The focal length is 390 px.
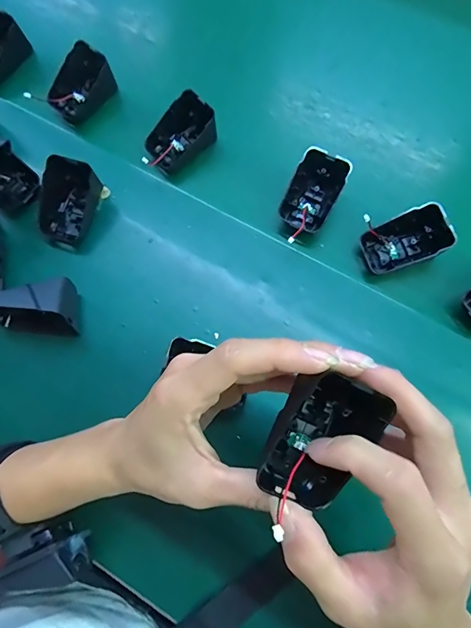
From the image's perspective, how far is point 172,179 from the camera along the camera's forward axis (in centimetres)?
38.9

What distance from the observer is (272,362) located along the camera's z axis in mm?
177

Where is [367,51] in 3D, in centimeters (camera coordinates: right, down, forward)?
(25.8, -51.3, 77.1)

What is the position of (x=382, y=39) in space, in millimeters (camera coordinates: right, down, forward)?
(289, -537, 773)

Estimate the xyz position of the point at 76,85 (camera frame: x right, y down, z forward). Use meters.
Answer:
(-0.164, -0.235, 0.406)

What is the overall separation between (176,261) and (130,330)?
74 mm

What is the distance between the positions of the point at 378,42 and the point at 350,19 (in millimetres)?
75

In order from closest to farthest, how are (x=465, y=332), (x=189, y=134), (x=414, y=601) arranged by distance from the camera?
1. (x=414, y=601)
2. (x=465, y=332)
3. (x=189, y=134)

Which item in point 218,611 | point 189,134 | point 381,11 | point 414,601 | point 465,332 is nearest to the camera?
point 414,601

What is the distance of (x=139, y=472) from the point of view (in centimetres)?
22.0

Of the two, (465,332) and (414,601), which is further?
(465,332)

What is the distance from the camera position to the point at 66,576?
25.1 cm

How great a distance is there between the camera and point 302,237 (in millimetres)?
370

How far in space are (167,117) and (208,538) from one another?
1.219 feet

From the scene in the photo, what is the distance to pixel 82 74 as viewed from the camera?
0.400 metres

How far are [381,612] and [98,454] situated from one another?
0.542 feet

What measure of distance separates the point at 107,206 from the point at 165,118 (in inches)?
3.98

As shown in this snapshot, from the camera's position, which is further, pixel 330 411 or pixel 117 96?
pixel 117 96

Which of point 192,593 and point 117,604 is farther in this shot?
point 117,604

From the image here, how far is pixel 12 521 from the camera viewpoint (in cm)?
25.0

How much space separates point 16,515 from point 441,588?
9.42 inches

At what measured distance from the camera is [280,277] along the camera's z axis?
35.3 centimetres

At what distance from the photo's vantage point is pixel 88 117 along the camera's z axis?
16.33 inches
